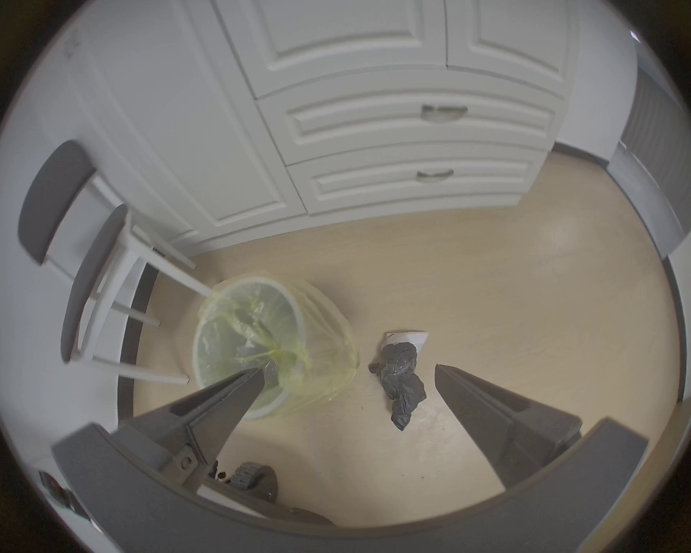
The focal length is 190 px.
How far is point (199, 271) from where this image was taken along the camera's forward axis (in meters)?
0.702

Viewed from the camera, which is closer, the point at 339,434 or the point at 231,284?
the point at 231,284

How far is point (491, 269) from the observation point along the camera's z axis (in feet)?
1.534

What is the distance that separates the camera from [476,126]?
32.0 centimetres

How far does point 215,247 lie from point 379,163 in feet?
2.439

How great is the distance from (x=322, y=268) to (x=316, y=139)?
1.184 ft

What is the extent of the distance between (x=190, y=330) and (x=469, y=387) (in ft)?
2.732

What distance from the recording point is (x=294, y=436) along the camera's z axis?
371mm

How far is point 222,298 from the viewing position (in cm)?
30.4

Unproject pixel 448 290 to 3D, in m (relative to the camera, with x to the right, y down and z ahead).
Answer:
(0.284, 0.036, 0.471)

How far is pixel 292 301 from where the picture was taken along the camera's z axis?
27.9 centimetres

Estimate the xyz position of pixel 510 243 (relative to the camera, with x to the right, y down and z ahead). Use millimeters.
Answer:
(549, -110, 490)

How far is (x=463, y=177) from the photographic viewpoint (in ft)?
1.512

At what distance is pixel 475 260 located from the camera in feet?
1.611

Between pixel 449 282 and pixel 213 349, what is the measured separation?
1.917 ft

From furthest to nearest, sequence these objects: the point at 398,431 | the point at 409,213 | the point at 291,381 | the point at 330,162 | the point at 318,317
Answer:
the point at 409,213
the point at 330,162
the point at 398,431
the point at 318,317
the point at 291,381

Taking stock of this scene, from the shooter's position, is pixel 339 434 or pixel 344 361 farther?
pixel 339 434

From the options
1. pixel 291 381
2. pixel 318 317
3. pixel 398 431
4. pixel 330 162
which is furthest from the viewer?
pixel 330 162

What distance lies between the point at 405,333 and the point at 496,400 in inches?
15.58

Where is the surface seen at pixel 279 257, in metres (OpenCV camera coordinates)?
(-0.232, -0.069, 0.638)

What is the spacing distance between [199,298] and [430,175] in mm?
924

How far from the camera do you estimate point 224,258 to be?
70.1 centimetres

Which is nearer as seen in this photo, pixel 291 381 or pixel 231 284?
pixel 291 381
